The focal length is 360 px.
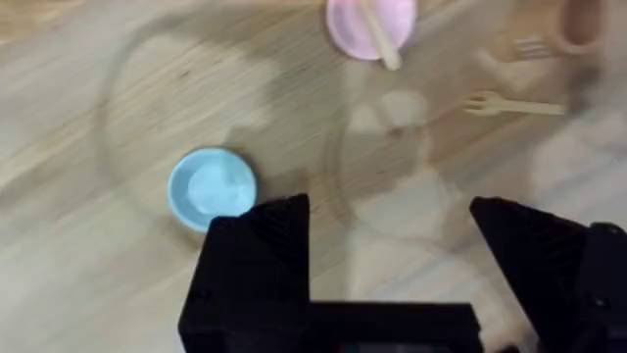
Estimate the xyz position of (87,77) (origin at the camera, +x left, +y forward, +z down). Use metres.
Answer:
(0.188, 0.300, -0.086)

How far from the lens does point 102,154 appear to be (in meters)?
0.316

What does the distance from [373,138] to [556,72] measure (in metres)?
0.207

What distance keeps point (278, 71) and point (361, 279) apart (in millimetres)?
236

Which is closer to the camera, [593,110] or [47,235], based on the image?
[47,235]

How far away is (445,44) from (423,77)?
0.036 meters

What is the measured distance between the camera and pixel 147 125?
31.7cm

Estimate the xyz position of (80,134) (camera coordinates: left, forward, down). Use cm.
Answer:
(19.9, 30.9, -3.9)

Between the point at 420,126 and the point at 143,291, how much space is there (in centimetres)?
32.1

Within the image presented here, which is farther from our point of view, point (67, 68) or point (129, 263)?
point (129, 263)

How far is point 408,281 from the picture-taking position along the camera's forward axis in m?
0.406

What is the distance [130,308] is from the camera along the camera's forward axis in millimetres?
353

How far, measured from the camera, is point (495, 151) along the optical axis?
384mm

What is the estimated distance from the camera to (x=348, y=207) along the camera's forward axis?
37.0 centimetres

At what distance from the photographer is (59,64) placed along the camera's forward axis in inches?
11.58

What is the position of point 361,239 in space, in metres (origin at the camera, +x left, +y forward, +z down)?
(-0.055, 0.382, 0.064)

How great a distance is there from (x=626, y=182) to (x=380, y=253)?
0.313 metres

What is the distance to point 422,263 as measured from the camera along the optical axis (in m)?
0.404

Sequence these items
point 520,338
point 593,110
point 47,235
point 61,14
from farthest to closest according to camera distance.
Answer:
1. point 520,338
2. point 593,110
3. point 47,235
4. point 61,14

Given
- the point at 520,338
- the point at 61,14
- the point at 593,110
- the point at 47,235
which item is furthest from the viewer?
the point at 520,338

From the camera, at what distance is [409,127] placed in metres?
0.360

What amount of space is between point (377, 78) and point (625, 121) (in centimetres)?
29.9

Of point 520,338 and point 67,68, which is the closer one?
point 67,68
